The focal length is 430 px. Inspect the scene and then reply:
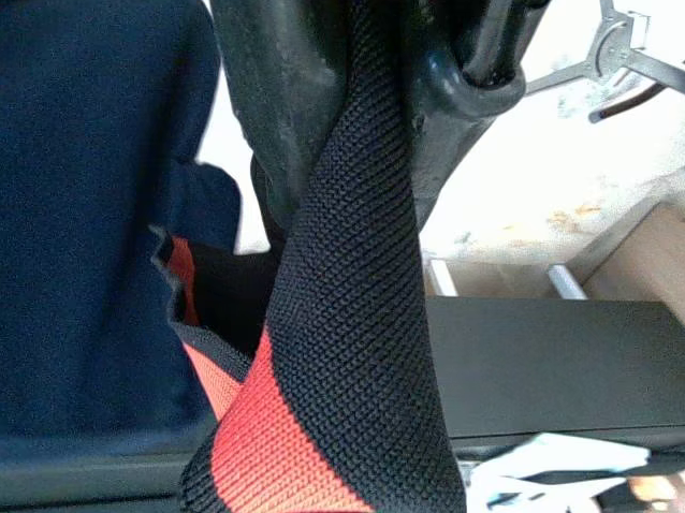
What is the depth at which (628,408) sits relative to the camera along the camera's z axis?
888mm

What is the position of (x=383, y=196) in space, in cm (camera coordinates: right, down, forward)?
(0.5, -0.8, 5.5)

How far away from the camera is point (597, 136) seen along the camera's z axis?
98.6cm

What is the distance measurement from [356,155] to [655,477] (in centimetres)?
124.6

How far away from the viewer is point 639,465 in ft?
2.924

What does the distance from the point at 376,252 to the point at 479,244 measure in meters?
1.209

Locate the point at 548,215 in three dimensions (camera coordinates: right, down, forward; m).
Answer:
(0.553, -0.111, 1.152)

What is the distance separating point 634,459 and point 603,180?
2.142 feet

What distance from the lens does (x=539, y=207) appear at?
1129 millimetres

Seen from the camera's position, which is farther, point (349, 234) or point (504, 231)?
point (504, 231)

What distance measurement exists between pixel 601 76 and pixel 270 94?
67.4 cm

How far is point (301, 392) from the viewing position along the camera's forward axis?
5.5cm

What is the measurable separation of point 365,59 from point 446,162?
20 millimetres

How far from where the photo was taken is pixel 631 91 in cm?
91.3

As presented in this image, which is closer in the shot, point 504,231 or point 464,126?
point 464,126

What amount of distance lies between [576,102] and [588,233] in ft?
1.476

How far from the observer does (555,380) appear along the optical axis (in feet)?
2.909

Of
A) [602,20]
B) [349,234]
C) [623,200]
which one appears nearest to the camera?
[349,234]

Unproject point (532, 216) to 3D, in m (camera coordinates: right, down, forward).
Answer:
(0.508, -0.108, 1.149)

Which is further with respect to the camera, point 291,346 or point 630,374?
point 630,374

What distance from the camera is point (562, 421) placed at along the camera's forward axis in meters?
0.816

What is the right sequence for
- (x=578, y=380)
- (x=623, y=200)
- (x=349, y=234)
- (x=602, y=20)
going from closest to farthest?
(x=349, y=234), (x=602, y=20), (x=578, y=380), (x=623, y=200)

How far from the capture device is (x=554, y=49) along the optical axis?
835mm
